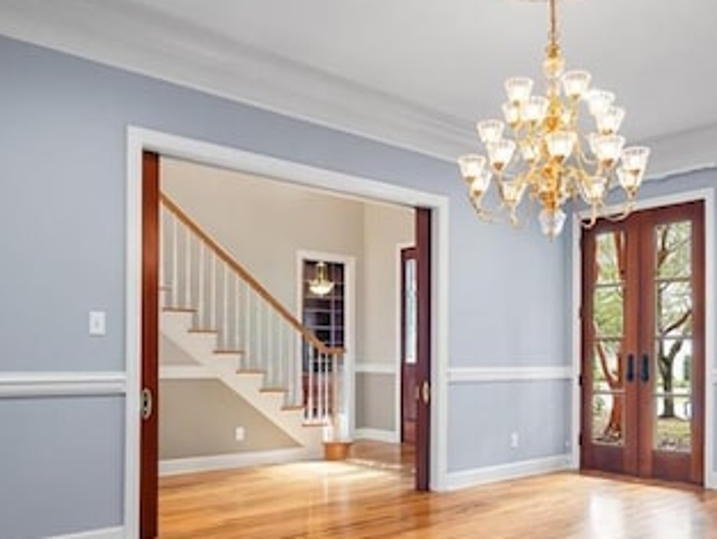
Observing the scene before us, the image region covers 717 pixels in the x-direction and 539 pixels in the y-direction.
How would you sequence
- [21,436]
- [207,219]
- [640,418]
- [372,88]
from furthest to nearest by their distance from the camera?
[207,219] → [640,418] → [372,88] → [21,436]

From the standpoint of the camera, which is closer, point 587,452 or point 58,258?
point 58,258

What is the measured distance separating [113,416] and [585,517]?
3030 mm

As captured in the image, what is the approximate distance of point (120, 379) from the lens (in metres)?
3.94

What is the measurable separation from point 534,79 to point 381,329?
5.32 meters

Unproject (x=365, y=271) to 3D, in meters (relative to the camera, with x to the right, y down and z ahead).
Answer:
(0.13, 0.07, 9.84)

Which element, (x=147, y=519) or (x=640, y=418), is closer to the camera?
(x=147, y=519)

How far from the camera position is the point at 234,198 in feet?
28.2

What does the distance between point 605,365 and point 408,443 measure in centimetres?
317

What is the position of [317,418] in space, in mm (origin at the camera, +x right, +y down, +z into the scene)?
(-437, 1657, 7548)

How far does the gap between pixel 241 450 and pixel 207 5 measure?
4.41 m

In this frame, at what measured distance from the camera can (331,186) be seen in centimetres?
504

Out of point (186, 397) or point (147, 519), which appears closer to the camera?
point (147, 519)

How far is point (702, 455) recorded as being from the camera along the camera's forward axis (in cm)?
542

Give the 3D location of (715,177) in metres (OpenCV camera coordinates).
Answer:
(2.97, -0.75, 5.62)

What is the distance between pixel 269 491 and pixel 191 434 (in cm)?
145

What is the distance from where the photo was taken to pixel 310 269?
9400 millimetres

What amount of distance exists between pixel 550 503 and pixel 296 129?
320 centimetres

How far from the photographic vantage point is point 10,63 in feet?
12.5

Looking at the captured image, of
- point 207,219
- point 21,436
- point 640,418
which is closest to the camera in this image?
point 21,436

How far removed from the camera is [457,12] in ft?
12.7

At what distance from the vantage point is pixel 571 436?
20.9 ft

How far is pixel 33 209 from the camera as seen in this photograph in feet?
12.4
